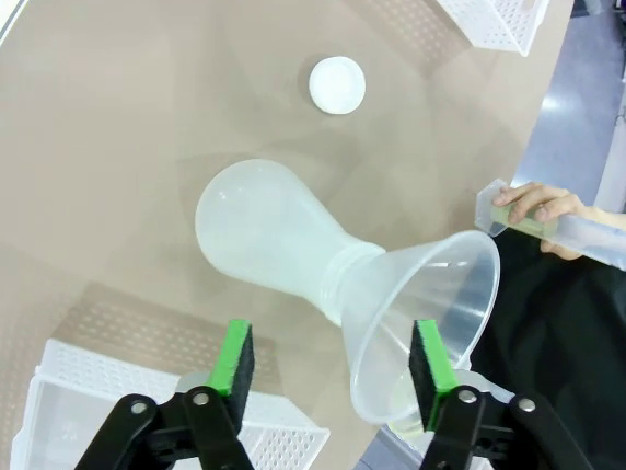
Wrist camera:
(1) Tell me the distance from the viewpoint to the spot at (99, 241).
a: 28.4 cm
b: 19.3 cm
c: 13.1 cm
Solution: a: 28.4 cm
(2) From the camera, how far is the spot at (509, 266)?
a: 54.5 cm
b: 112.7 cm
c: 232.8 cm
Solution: a: 54.5 cm
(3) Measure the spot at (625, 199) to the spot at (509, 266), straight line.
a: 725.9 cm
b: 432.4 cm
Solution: b: 432.4 cm
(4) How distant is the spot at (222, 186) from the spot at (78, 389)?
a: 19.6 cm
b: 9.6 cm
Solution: a: 19.6 cm
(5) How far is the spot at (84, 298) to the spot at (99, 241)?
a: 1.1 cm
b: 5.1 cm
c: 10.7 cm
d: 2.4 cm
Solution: b: 5.1 cm
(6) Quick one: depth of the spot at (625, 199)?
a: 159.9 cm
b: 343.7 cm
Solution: b: 343.7 cm
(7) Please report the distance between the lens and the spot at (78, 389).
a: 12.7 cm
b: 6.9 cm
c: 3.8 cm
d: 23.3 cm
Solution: d: 23.3 cm
